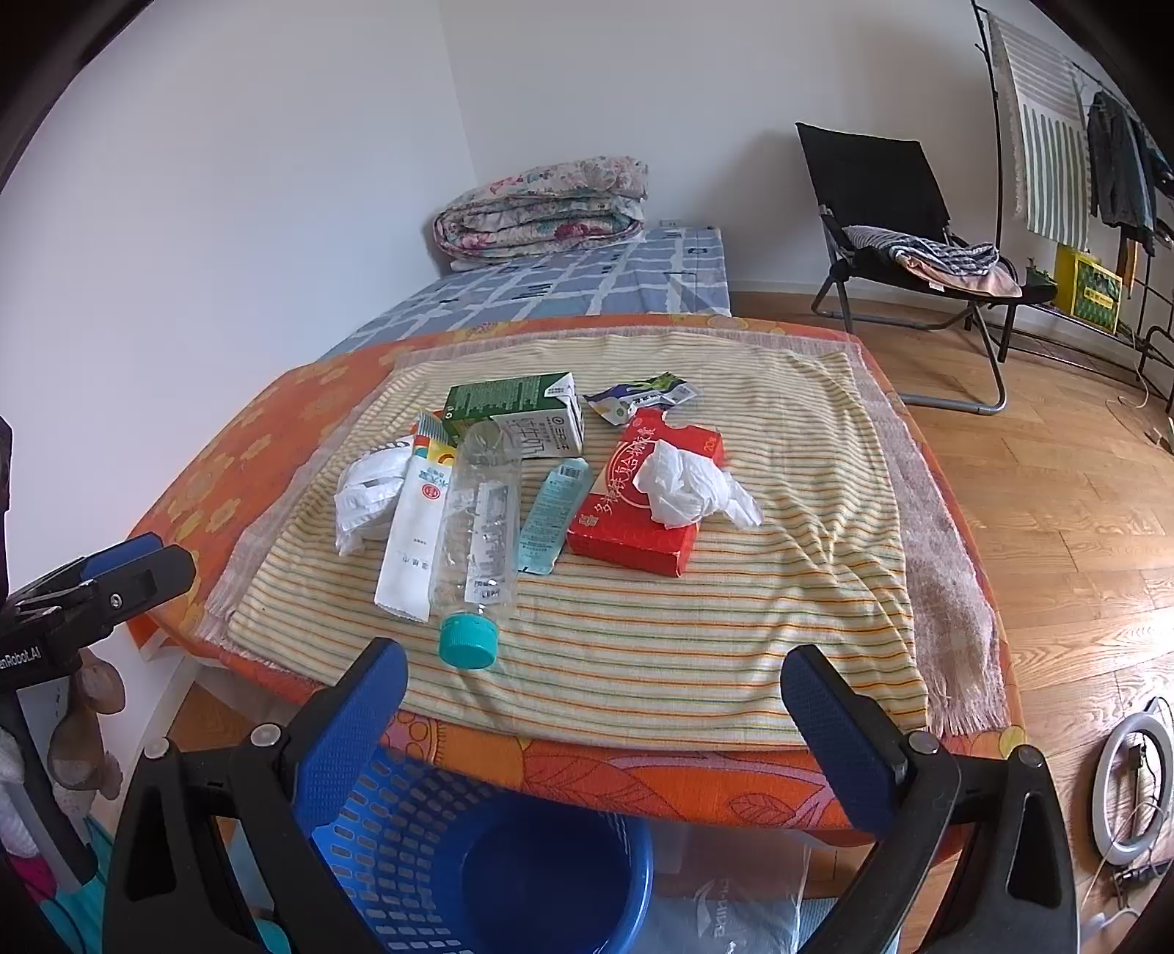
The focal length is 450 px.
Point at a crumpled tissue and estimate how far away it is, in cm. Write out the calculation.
Position in the image: (690, 483)
Endpoints: (689, 524), (713, 460)
Span in the image = √((713 - 689)² + (524 - 460)²) = 68 px
Physical span ≈ 4.2 cm
Distance from the camera = focal length · physical span / span in the image = 450 · 4.2 / 68 = 27.8 cm
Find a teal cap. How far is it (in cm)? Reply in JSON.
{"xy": [469, 642], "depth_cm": 22.1}
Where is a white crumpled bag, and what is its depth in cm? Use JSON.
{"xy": [366, 492], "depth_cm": 31.1}
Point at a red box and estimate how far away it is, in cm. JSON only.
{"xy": [638, 514], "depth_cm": 29.2}
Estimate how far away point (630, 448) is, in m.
0.342
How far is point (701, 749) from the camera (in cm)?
20.0
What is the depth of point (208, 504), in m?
0.488
